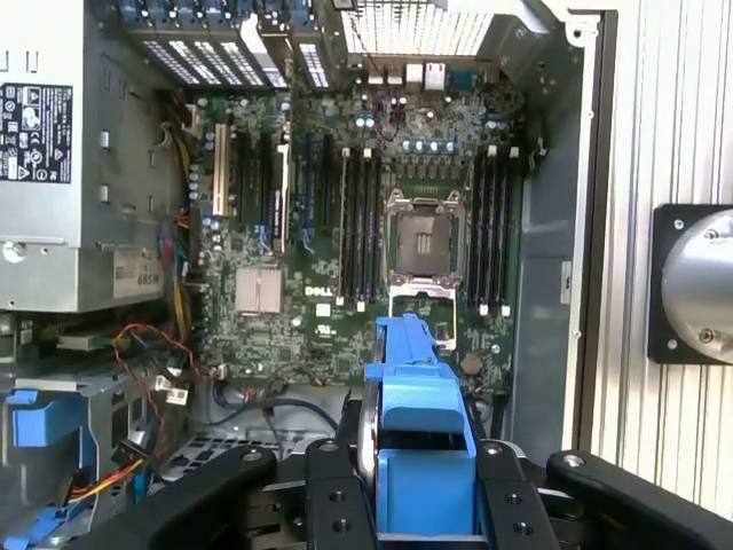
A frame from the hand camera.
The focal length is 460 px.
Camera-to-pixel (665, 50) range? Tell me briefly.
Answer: Its depth is about 44.4 centimetres.
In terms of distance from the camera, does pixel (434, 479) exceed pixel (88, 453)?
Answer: No.
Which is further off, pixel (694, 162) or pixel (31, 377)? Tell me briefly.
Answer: Pixel (694, 162) lies farther out.
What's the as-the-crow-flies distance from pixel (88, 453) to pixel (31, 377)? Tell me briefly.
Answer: That's roughly 8.4 centimetres.
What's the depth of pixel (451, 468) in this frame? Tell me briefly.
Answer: Looks like 10.3 centimetres.
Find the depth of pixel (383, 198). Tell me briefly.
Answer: About 44.0 centimetres.
